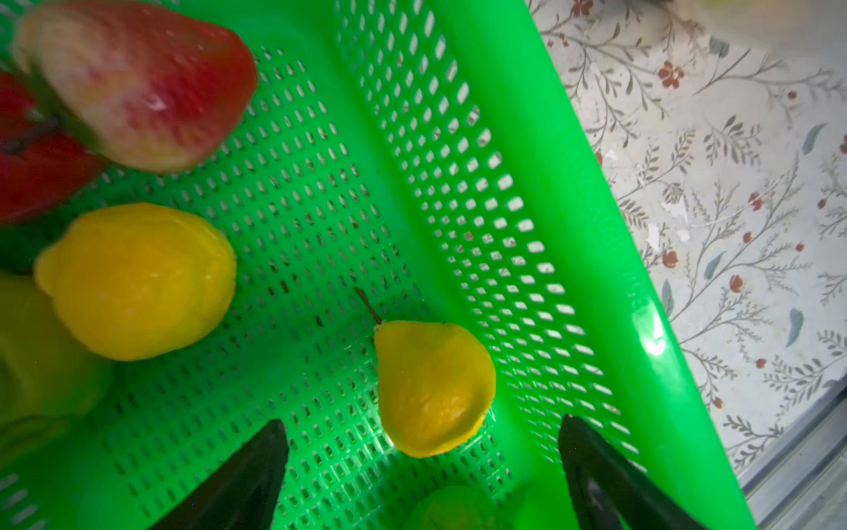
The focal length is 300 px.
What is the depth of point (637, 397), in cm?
9.2
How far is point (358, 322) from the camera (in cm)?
16.2
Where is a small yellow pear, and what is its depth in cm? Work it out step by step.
Position in the image: (434, 389)
Edges: (378, 375), (488, 354)
Apparent span = sqrt((488 - 378)^2 + (375 - 354)^2) = 112 px
Real span ≈ 4.8 cm
Depth = focal length * real span / apparent span = 300 * 4.8 / 112 = 12.9 cm
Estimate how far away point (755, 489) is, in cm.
21.1
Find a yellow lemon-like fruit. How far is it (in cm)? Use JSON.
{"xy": [138, 280], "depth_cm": 10.0}
